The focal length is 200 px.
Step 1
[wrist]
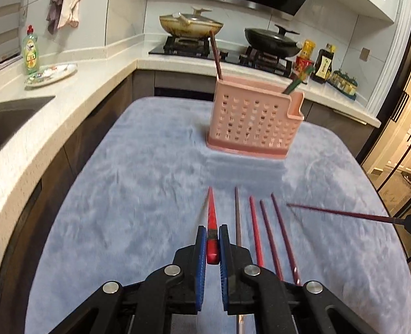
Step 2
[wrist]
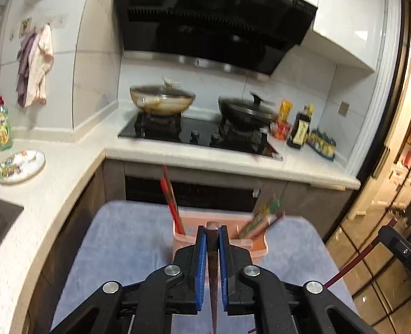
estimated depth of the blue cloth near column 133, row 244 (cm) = 43.6
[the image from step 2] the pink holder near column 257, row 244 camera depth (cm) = 38.7
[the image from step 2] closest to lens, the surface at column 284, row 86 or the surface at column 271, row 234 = surface at column 271, row 234
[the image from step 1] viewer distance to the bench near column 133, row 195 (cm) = 29.7
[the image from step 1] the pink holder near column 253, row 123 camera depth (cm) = 37.3
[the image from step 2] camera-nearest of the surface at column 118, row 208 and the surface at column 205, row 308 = surface at column 205, row 308
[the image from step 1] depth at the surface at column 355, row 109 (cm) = 81.4
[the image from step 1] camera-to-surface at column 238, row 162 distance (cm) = 39.3
